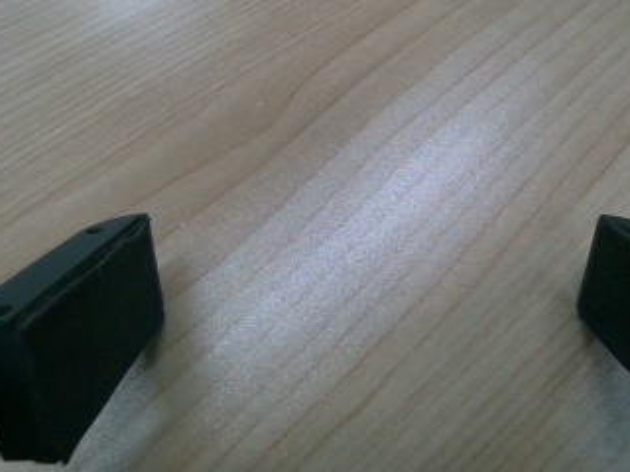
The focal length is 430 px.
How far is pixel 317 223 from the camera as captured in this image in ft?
0.343

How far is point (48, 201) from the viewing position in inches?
4.35

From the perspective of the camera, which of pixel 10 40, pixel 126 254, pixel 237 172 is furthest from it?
pixel 10 40

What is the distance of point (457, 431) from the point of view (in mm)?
85

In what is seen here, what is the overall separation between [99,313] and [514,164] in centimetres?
9.9

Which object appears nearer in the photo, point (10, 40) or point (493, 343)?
point (493, 343)

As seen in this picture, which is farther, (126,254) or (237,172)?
(237,172)

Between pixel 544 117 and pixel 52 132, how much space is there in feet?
0.438

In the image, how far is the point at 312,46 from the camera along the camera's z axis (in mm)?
127

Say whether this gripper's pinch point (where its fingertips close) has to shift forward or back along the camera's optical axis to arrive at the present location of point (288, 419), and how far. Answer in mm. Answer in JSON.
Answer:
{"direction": "back", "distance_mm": 19}

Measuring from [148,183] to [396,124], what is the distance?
6.6 cm

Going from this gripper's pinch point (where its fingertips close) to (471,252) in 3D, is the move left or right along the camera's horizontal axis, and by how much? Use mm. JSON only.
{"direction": "right", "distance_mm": 26}

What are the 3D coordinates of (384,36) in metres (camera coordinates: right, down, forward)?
(0.021, -0.060, 0.127)

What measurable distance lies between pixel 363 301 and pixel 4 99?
0.114m

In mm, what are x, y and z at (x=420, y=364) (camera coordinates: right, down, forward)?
(23, 28, 90)

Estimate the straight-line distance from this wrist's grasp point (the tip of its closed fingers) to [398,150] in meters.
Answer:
0.021

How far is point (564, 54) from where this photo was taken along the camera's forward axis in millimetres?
122

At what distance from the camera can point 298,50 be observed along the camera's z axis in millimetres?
126

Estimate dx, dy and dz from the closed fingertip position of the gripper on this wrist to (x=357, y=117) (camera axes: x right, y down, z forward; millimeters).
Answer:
(0, -28, 9)

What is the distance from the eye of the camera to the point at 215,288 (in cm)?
10.0

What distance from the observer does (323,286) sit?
0.098m

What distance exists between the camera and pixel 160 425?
0.292 feet

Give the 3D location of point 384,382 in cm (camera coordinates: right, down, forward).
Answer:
(1.5, 3.1, 9.0)

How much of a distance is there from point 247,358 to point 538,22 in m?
0.130

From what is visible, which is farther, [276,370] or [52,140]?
[52,140]

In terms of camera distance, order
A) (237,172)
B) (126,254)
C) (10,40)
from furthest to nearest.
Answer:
(10,40) → (237,172) → (126,254)

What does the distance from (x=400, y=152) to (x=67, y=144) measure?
88mm
